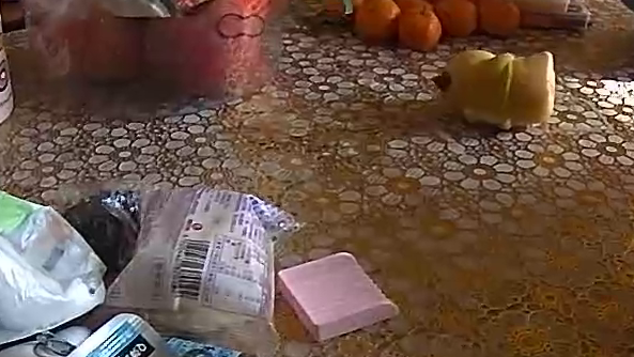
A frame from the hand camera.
the on-screen vertical direction for getting the yellow toy located at column 505, row 88 to the barcoded packet located at column 200, row 264 is down
Since the crumpled white bag located at column 8, row 264 won't move, the pink block located at column 336, row 296 must go to the left in the image to meet it.
Considering only the image's vertical axis, the way the pink block located at column 336, row 296 lies from the yellow toy located at column 505, row 88 is down.
If the barcoded packet located at column 200, row 264 were picked up and set down at the yellow toy located at column 505, row 88, it would have traveled across the image to the right.
the depth move for the crumpled white bag located at column 8, row 264 to reach the yellow toy located at column 505, row 88, relative to the camera, is farther
the barcoded packet located at column 200, row 264 is the destination; in depth from the camera, the yellow toy located at column 505, row 88 goes closer
In image terms, the vertical direction the yellow toy located at column 505, row 88 must move to reach the crumpled white bag located at column 8, row 264 is down.
